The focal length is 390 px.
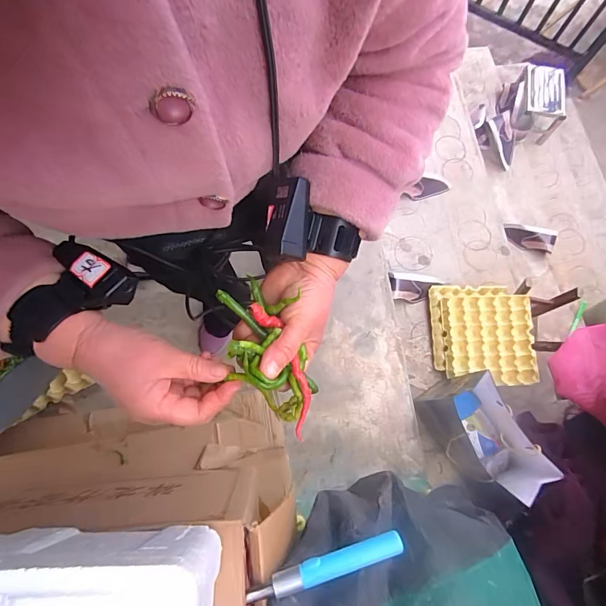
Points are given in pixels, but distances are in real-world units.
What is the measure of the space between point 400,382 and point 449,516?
47.4cm

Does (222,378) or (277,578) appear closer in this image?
(222,378)

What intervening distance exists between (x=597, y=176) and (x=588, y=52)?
27.07 inches

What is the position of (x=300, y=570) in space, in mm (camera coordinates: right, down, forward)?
(-3, 290, 419)

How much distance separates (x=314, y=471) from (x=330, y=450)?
7.2 cm

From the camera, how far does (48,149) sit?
200 millimetres

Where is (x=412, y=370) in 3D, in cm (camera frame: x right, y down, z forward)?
(37.7, 23.3, 133.3)

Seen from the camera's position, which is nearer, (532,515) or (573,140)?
(532,515)

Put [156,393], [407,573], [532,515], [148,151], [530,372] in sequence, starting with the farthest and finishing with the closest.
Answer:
[530,372], [532,515], [407,573], [156,393], [148,151]

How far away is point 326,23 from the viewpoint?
0.762ft

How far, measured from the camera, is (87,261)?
32.3cm

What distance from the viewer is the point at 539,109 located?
6.431 ft

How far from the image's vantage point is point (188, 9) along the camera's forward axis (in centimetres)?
17.9

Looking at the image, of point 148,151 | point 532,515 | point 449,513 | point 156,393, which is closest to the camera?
point 148,151

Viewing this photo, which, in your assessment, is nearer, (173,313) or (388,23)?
(388,23)

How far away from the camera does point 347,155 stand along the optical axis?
0.32m

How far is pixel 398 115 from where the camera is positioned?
1.024ft

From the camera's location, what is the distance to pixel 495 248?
5.317 ft

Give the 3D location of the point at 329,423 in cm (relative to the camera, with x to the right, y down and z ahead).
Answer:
(7.8, 36.1, 115.7)

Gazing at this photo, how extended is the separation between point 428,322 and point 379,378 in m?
0.32

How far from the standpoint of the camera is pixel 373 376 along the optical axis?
1185mm

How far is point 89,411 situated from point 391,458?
88.7 cm

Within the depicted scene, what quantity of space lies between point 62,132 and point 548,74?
251.1 centimetres
